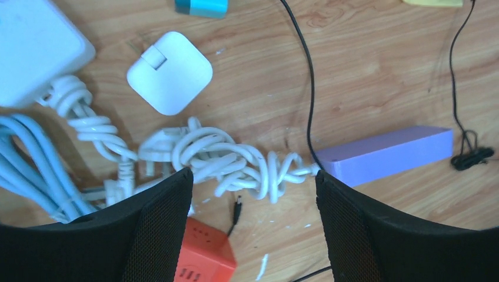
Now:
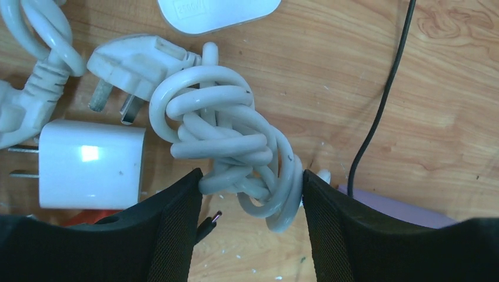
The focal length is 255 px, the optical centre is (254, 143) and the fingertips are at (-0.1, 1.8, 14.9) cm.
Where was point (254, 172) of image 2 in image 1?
[243, 173]
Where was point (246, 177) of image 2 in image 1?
[238, 178]
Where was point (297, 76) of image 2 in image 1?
[248, 99]
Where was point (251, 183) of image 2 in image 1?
[244, 180]
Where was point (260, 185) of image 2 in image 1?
[251, 179]
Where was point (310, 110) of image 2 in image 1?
[267, 113]
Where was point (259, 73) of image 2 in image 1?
[224, 110]
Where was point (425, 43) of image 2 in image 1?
[321, 32]
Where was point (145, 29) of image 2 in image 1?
[155, 122]
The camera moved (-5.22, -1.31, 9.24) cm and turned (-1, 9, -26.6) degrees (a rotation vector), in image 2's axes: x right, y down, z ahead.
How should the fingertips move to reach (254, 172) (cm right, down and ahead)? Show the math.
Same point in image 1: (243, 173)
Lens distortion: small
Without the rotation = (243, 173) rotated by (1, -9, 26.6) degrees = (192, 152)
Disparity in x = 192 - 254 = -62 px
Pixels from centre = 192 - 254 = -62 px
Depth = (focal length × move right - pixels from centre × move ahead) / disparity = (255 × (-5.22) - (-62) × 9.24) / (-62) = (-1331.1 - (-572.88)) / (-62) = -758.22 / (-62) = 12.2 cm
Right of the camera = (x - centre x) × depth / focal length = (254 - 254) × 12.2 / 255 = 0.0 cm
Down from the camera = (y - centre y) × depth / focal length = (172 - 143) × 12.2 / 255 = 1.4 cm
Offset = (right, down, depth) - fingertips = (0.0, 1.4, 12.2) - (-0.1, 1.8, 14.9) = (0.1, -0.4, -2.7) cm
If I closed now, would that point be between the fingertips? no
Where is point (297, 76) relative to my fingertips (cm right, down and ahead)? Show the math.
Same point in image 1: (248, 99)
Lens distortion: small
Without the rotation = (248, 99) rotated by (1, -9, 26.6) degrees = (231, 87)
Disparity in x = 231 - 297 = -66 px
Pixels from centre = 231 - 254 = -23 px
Depth = (focal length × move right - pixels from centre × move ahead) / disparity = (255 × (-5.22) - (-23) × 9.24) / (-66) = (-1331.1 - (-212.52)) / (-66) = -1118.58 / (-66) = 16.9 cm
Right of the camera = (x - centre x) × depth / focal length = (297 - 254) × 16.9 / 255 = 2.8 cm
Down from the camera = (y - centre y) × depth / focal length = (76 - 143) × 16.9 / 255 = -4.4 cm
Offset = (right, down, depth) - fingertips = (2.8, -4.4, 16.9) - (-0.1, 1.8, 14.9) = (2.9, -6.2, 2.0) cm
If I closed now, would that point be between the fingertips? no
